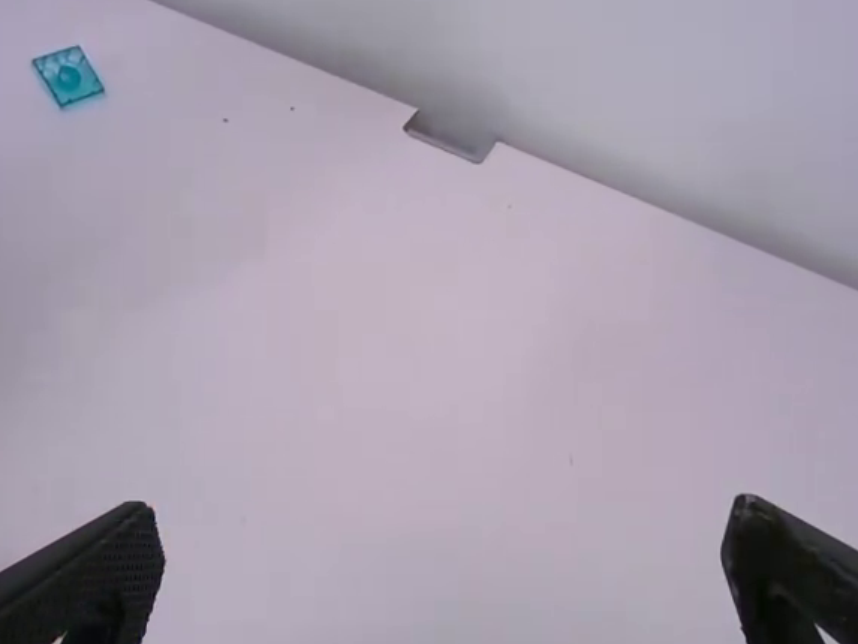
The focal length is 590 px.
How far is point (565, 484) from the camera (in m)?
0.292
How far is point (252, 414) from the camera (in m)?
0.295
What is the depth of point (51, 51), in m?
0.438
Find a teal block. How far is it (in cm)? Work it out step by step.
Position in the image: (68, 78)
Edge pixels: (47, 86), (91, 64)
Size in the image = √((91 - 47)² + (86 - 64)²) = 49 px
True size ≈ 3.3 cm
Distance = focal length × true size / size in the image = 590 × 3.3 / 49 = 39.7 cm
